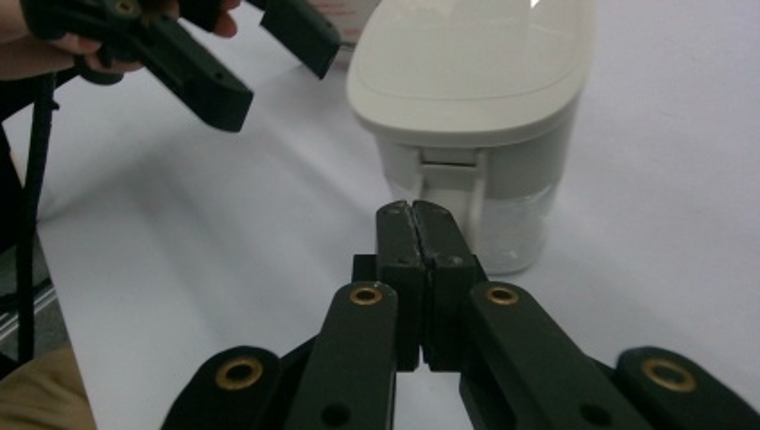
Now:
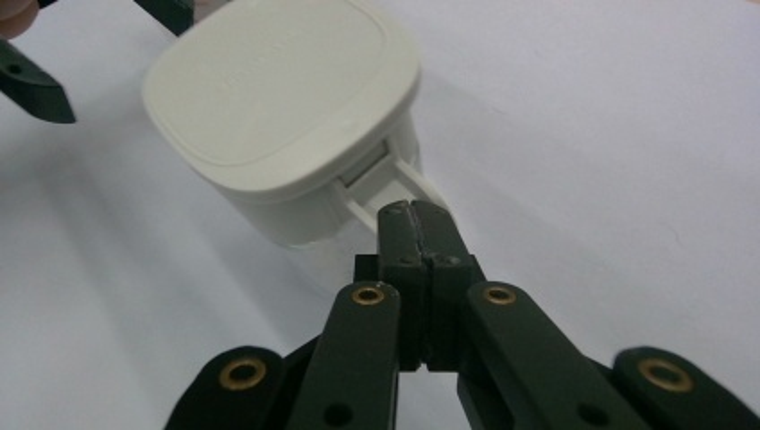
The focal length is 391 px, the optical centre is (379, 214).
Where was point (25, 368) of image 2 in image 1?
[179, 364]
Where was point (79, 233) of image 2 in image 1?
[217, 232]
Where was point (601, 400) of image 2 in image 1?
on the gripper
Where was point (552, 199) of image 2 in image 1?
[748, 197]
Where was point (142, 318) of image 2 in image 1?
[299, 315]
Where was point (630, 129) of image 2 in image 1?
out of view
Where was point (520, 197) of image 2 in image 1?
[708, 195]
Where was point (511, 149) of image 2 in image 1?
[684, 148]
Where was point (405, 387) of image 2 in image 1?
hidden
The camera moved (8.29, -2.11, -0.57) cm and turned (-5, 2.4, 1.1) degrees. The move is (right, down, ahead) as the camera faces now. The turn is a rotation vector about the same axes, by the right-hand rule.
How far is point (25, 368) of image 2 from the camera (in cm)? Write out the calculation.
Match in image 1: (179, 364)
Lens distortion: small
With the camera's turn undone = (179, 364) rotated by (5, -2.4, -1.1) degrees = (167, 333)
Disparity in x = 167 - 25 = 142 px
Pixels from centre = 167 - 379 = -212 px
Depth = (focal length · move right - pixels from centre · move ahead) / disparity = (391 · 8.29 - (-212) · (-0.57)) / 142 = (3241.39 - 120.84) / 142 = 3120.55 / 142 = 22.0 cm
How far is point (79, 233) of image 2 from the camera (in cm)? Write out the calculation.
Match in image 1: (217, 232)
Lens distortion: small
With the camera's turn undone = (217, 232) rotated by (5, -2.4, -1.1) degrees = (198, 201)
Disparity in x = 198 - 79 = 119 px
Pixels from centre = 198 - 379 = -181 px
Depth = (focal length · move right - pixels from centre · move ahead) / disparity = (391 · 8.29 - (-181) · (-0.57)) / 119 = (3241.39 - 103.17) / 119 = 3138.22 / 119 = 26.4 cm
